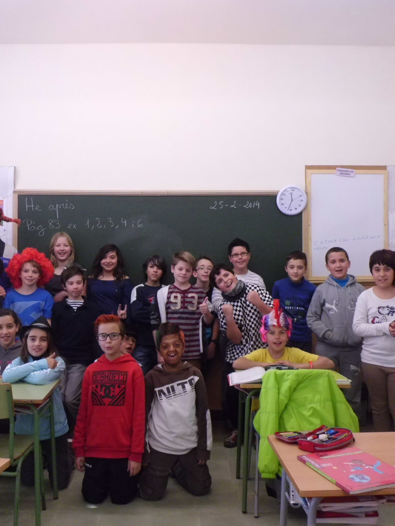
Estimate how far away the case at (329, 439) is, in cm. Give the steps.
Edge pixels: (297, 442), (353, 435)
True size ≈ 21.2 cm
Size in pixels = √((353 − 297)² + (442 − 435)²) = 56 px
Focal length ≈ 530 px
Depth = focal length × true size / size in pixels = 530 × 21.2 / 56 = 200.6 cm
